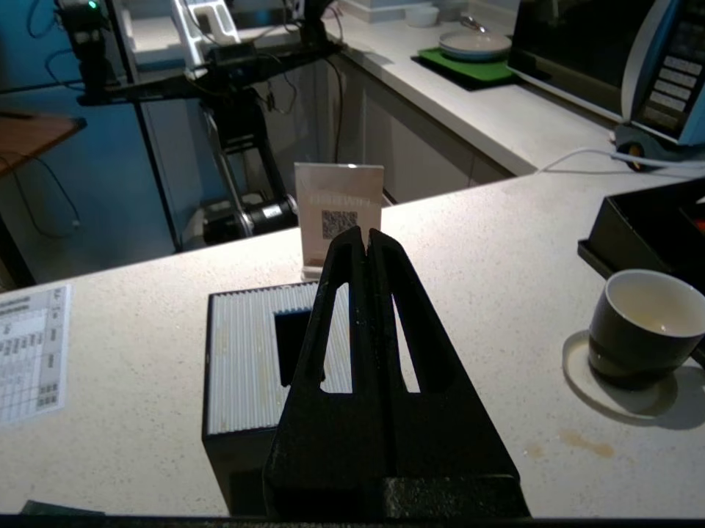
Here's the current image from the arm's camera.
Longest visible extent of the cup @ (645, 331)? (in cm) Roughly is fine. approximately 12 cm
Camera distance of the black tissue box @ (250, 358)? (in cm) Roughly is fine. approximately 34 cm
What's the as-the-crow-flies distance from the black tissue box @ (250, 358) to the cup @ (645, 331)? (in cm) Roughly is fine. approximately 34 cm
